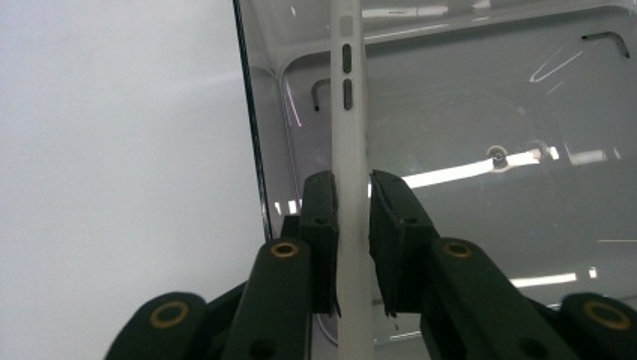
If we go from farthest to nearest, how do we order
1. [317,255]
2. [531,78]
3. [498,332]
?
[531,78], [317,255], [498,332]

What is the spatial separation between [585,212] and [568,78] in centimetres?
7.9

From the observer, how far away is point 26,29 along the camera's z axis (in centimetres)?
20.4

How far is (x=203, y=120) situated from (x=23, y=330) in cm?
14.3

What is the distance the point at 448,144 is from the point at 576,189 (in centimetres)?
7.2

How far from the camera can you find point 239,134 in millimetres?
188

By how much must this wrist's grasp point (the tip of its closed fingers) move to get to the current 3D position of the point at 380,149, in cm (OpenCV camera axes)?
(2.5, -2.5, 7.0)

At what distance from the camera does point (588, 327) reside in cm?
5.2

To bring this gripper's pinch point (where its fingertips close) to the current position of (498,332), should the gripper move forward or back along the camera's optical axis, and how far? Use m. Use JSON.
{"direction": "back", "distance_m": 0.065}

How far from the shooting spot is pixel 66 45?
0.201 metres

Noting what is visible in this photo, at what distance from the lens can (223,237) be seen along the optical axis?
0.176 meters

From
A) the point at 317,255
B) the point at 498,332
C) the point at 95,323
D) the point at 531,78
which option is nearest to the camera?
the point at 498,332

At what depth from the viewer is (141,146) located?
7.36 inches

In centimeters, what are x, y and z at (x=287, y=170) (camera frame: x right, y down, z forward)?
(-1.7, -0.6, 18.1)

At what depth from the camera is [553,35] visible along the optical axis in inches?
7.69

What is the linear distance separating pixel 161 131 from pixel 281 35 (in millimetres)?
92

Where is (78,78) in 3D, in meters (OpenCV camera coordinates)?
(-0.146, -0.062, 0.197)

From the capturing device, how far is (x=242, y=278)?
17.1 cm

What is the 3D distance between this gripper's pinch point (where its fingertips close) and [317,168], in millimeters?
71

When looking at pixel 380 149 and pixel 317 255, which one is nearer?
pixel 317 255

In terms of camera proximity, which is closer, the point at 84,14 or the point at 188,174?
the point at 188,174

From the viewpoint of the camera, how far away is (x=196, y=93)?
0.193 metres

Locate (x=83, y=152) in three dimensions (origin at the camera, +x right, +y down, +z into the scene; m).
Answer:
(-0.136, -0.016, 0.187)

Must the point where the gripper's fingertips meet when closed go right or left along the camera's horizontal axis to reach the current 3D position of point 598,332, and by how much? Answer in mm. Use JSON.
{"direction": "right", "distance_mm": 34}

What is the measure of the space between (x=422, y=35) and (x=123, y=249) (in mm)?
211

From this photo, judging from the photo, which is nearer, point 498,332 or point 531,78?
point 498,332

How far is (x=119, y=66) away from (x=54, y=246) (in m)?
0.110
